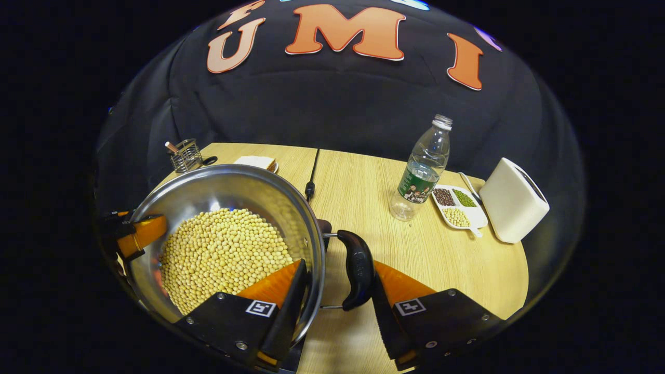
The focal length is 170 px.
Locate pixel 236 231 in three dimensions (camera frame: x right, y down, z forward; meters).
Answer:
(-0.135, 0.064, 0.196)

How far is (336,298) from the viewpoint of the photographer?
18.3cm

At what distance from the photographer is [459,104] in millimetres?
377

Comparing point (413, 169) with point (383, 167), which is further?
point (383, 167)

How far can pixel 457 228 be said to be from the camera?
0.276 meters

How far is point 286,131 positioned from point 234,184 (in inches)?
17.15

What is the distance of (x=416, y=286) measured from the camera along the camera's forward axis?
8.4 cm

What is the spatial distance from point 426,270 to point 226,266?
11.86 inches

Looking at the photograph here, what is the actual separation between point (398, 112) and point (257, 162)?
46.1cm

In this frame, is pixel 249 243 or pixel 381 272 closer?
pixel 381 272

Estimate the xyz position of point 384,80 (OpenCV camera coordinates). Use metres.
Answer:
(0.156, -0.388, 0.390)

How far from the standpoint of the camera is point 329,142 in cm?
58.2

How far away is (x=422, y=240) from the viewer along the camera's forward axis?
0.273 metres

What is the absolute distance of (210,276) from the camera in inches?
5.30

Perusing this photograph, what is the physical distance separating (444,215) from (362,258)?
0.287 metres

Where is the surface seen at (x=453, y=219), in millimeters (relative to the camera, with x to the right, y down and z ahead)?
(262, 73, 290)

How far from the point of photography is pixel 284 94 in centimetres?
45.3

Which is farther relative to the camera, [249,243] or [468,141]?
[468,141]

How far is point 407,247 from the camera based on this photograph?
10.24 inches

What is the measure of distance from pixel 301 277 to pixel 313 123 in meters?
0.550

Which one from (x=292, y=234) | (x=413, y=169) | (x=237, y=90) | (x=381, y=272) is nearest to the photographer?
(x=381, y=272)

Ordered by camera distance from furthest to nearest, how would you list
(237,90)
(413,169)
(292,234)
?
(237,90) > (413,169) > (292,234)

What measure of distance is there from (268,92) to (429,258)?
683 millimetres
